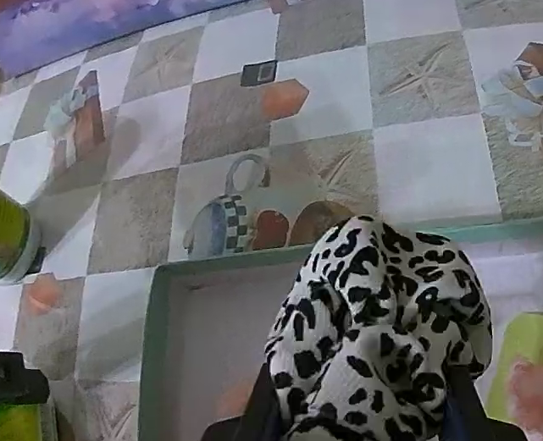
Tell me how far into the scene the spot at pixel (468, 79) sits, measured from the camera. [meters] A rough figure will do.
0.28 meters
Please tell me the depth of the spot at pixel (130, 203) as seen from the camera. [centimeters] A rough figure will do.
33 centimeters
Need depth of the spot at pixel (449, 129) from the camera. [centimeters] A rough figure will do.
27 centimeters
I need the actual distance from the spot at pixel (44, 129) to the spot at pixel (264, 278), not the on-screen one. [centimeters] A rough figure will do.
26 centimeters
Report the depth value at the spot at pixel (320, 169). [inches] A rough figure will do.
11 inches
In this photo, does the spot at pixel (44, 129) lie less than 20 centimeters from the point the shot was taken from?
no
